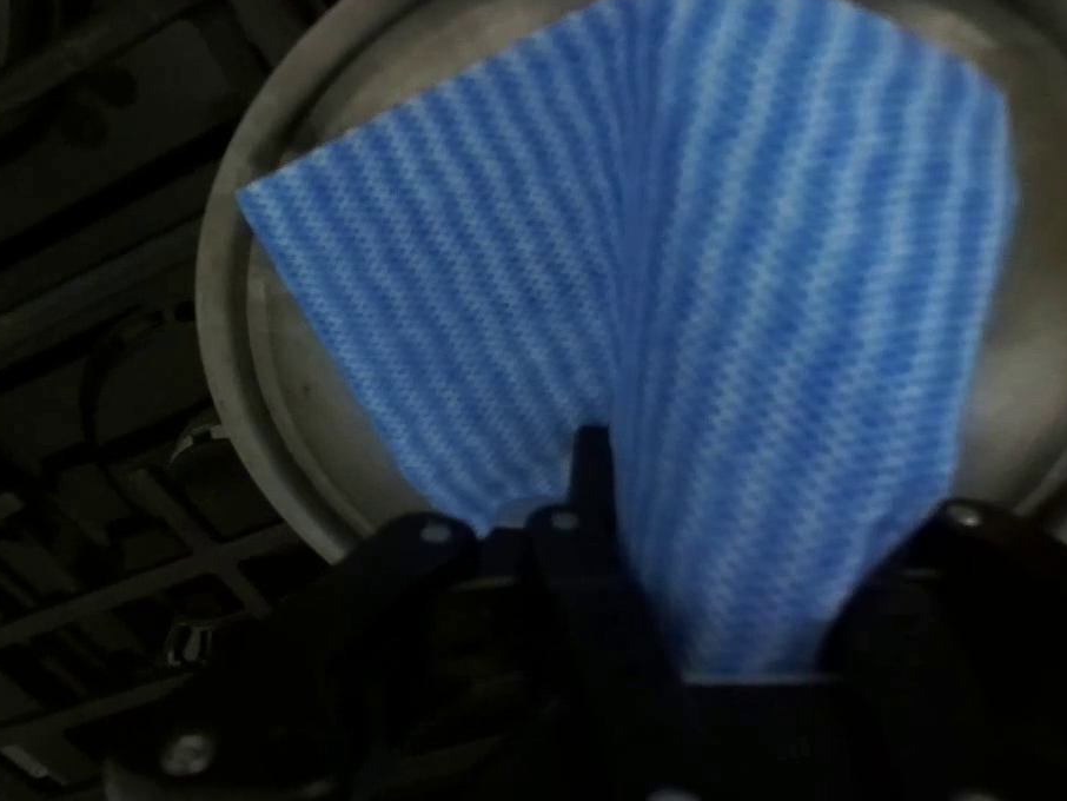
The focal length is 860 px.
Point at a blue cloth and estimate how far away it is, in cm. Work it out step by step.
Location: (658, 237)
Opposite edges: (546, 30), (872, 563)
Size in pixels = √((872 - 546)² + (563 - 30)²) = 625 px
Real size ≈ 9.4 cm
Depth = focal length · real size / size in pixels = 860 · 9.4 / 625 = 12.9 cm
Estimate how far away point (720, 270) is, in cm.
12.2
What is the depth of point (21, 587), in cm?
32.8
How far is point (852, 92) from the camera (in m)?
0.12
